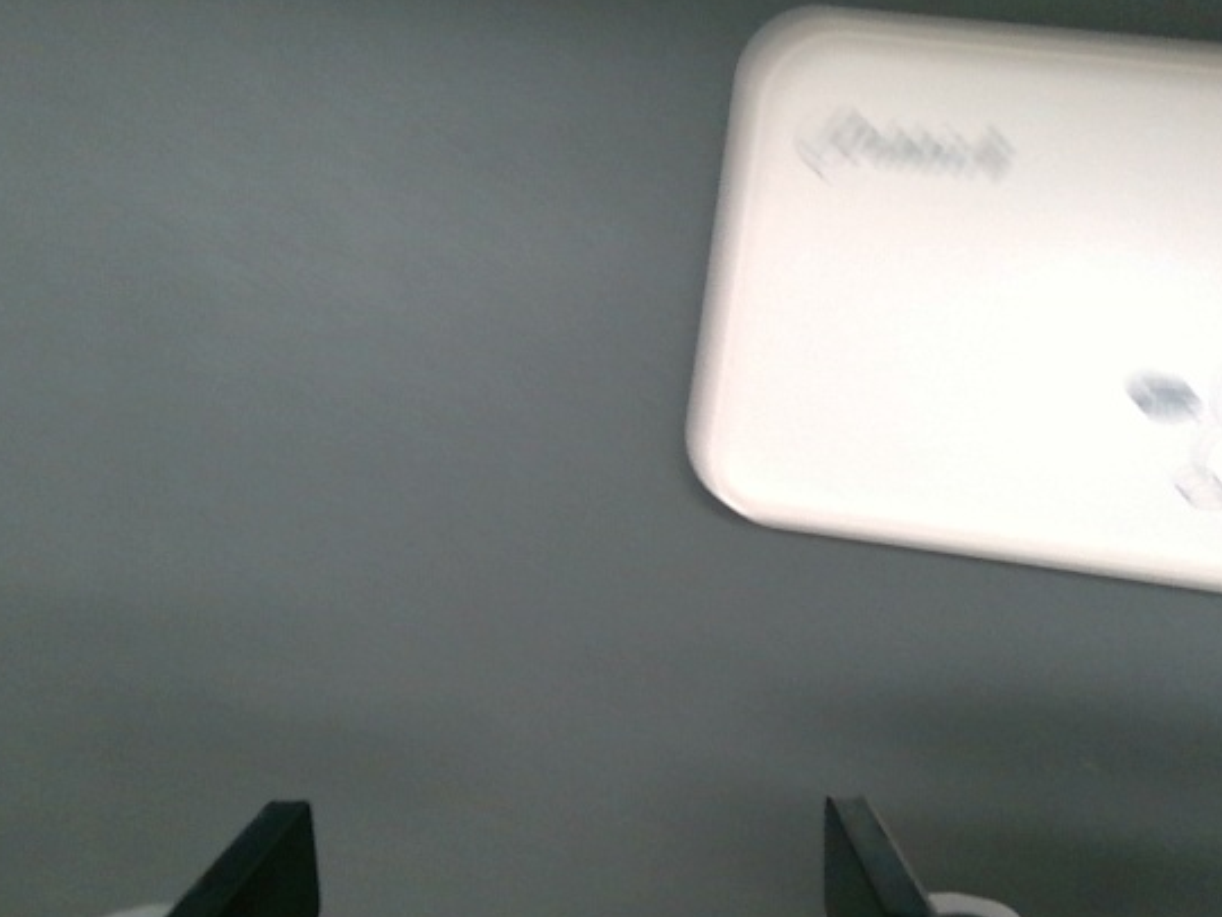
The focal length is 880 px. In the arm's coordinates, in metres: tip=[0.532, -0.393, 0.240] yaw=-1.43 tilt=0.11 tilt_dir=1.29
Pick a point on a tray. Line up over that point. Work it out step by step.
Tray: at (983, 312)
Where the gripper would land: (660, 630)
Error right in the picture ≈ 0.148 m
Error up in the picture ≈ 0.145 m
Picture right, in the arm's axes = (cos(yaw), sin(yaw)) = (cos(-1.43), sin(-1.43)) = (0.140, -0.990)
Picture up, in the arm's axes = (-sin(yaw), cos(yaw)) = (0.990, 0.140)
Move = error right · picture right + error up · picture up = 0.148 · (0.140, -0.990) + 0.145 · (0.990, 0.140) = (0.164, -0.126) m
Goal = tip + move = (0.532, -0.393) + (0.164, -0.126) = (0.696, -0.519) m
Length of the move = √(0.164² + (-0.126)²) = 0.207 m
Lined up to begin with (within 0.02 m)? 0.207 ≥ 0.02, so no
